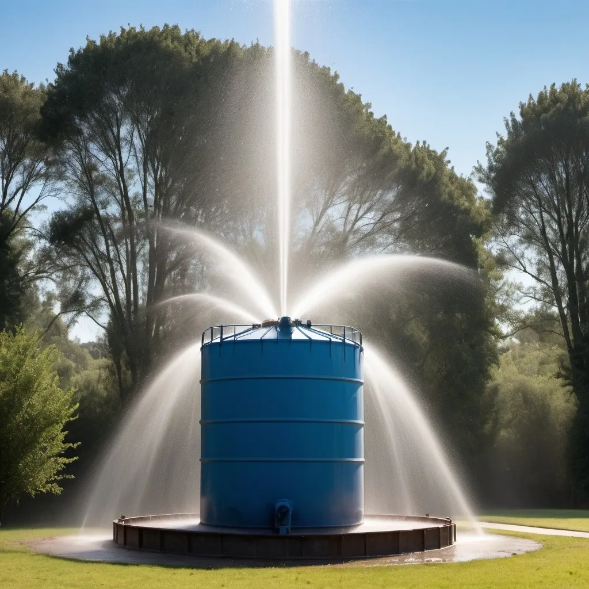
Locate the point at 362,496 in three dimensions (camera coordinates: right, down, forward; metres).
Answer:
(1.52, 4.55, 19.19)

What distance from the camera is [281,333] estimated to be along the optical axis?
18.5m

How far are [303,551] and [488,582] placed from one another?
4.08 m

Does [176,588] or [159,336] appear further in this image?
[159,336]

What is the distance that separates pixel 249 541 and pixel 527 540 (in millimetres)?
7425

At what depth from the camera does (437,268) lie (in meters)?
39.6

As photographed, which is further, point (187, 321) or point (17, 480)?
point (187, 321)

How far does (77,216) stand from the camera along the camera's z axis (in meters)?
36.2

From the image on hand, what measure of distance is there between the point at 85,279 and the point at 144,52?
10.0 m

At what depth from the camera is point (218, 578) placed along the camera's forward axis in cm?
1305

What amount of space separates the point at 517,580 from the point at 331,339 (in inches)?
282

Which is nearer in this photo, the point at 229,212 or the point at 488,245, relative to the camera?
the point at 229,212

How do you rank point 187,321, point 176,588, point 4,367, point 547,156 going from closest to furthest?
point 176,588
point 4,367
point 187,321
point 547,156

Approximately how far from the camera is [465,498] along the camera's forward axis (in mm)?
41781

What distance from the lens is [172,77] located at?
35.3 meters

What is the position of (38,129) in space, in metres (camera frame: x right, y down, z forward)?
(-11.02, -7.09, 36.66)

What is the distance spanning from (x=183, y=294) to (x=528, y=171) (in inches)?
754

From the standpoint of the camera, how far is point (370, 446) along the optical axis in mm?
36000

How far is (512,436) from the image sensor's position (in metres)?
44.6

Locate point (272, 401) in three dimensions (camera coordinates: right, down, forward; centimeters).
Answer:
(-45, 222, 1766)

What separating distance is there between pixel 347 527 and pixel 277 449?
242 cm

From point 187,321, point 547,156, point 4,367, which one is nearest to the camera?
point 4,367

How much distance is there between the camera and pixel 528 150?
1698 inches
